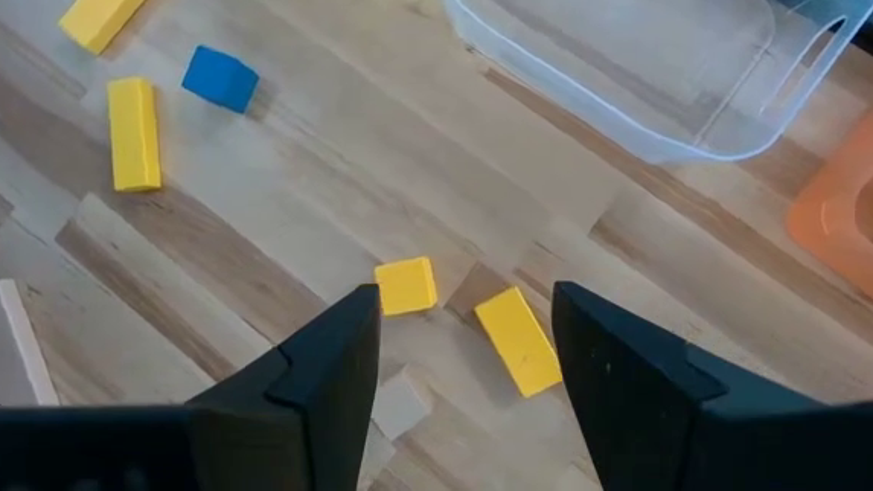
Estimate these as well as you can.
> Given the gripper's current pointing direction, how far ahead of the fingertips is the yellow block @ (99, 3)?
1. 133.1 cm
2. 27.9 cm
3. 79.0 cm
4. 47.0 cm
2
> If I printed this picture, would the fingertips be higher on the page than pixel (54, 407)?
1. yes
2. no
1
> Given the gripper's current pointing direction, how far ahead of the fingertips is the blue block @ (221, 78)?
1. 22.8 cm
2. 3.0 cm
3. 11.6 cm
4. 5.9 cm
1
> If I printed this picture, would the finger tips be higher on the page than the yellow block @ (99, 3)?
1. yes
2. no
2
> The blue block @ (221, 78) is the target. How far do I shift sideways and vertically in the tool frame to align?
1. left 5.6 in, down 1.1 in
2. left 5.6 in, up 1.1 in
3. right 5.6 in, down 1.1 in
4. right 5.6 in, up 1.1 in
2
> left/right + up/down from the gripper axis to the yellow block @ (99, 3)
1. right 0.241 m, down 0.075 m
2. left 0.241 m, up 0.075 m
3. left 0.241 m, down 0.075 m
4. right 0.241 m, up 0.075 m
2
